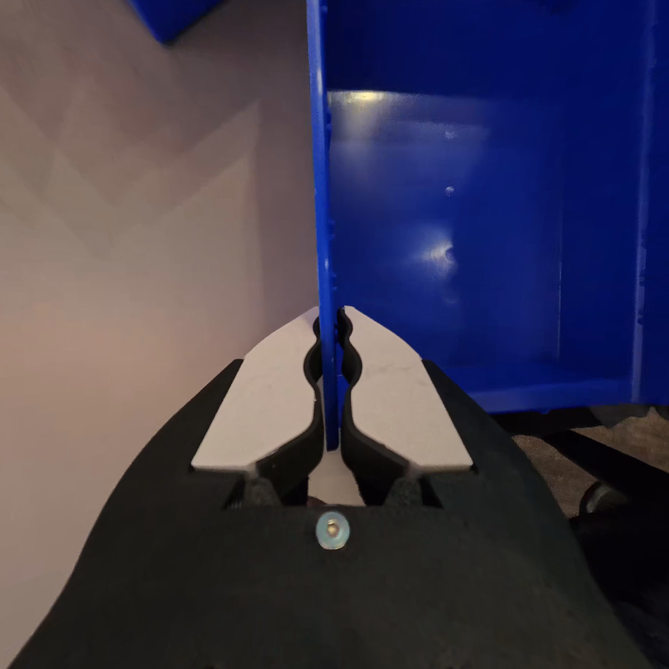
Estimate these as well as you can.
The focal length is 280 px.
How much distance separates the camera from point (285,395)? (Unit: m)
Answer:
Roughly 0.080 meters.
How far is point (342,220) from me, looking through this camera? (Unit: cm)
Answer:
Roughly 19.3 centimeters.
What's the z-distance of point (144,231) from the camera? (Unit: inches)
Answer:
Roughly 7.2 inches.
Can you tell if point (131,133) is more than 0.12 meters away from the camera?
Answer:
Yep.
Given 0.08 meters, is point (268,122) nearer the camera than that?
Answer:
Nope.
